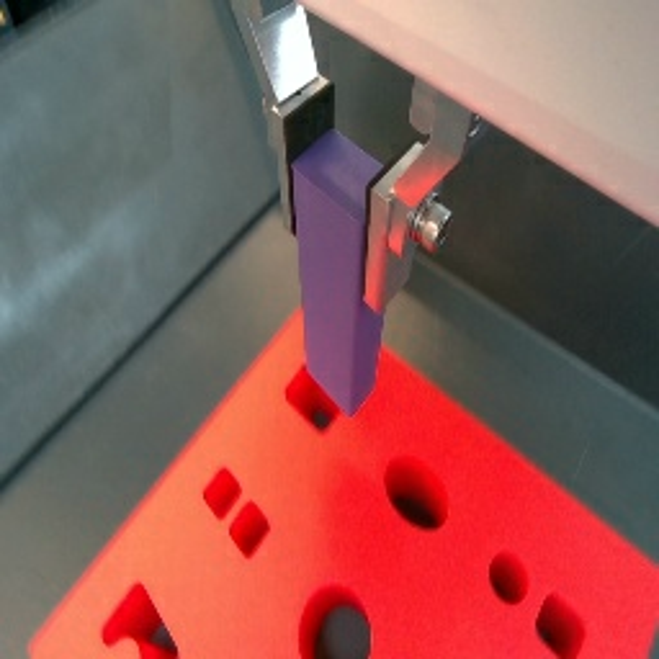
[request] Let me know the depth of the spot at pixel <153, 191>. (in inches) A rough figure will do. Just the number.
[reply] 15
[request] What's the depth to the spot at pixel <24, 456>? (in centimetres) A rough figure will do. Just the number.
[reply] 32
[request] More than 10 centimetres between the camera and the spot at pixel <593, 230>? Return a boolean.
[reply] True
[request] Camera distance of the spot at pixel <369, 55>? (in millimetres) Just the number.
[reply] 325
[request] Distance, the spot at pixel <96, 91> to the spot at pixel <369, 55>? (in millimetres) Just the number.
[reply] 241
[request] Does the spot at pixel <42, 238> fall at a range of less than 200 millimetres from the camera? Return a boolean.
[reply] False
